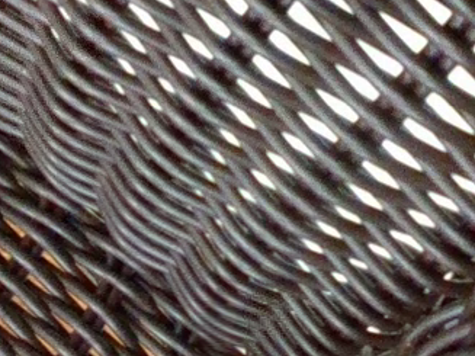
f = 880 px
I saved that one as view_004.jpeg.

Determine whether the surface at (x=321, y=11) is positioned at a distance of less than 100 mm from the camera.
Nope.
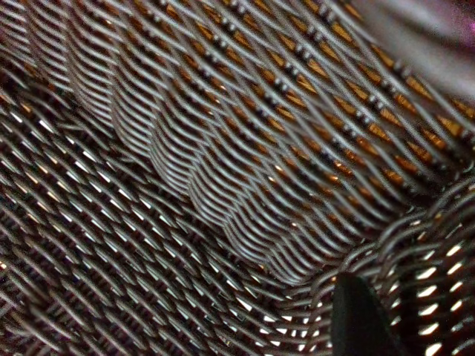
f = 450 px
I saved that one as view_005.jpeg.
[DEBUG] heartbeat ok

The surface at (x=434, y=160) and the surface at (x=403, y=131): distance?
Approx. 14 mm.
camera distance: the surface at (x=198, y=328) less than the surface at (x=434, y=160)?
Nope.
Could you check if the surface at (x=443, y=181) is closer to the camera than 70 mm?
Nope.
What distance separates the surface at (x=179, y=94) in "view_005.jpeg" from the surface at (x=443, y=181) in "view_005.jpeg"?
Approx. 110 mm.
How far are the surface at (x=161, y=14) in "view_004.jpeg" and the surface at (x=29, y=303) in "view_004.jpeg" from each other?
Approx. 86 mm.
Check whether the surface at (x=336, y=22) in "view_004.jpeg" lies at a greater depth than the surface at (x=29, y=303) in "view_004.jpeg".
Nope.
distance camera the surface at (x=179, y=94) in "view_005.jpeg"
Approx. 195 mm.
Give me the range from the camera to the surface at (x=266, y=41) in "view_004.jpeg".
Approx. 183 mm.
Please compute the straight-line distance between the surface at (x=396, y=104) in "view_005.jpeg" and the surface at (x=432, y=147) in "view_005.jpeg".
Approx. 19 mm.
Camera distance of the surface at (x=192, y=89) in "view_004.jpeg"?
Approx. 199 mm.
